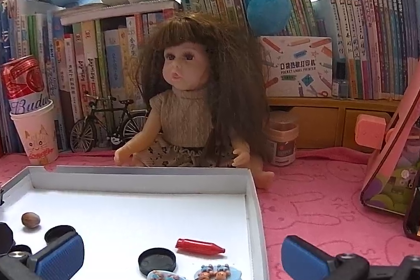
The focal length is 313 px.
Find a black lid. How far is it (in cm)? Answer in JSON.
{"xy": [156, 260], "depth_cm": 26.9}
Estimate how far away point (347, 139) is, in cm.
46.8
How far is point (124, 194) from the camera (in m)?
0.387
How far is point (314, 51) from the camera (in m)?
0.445
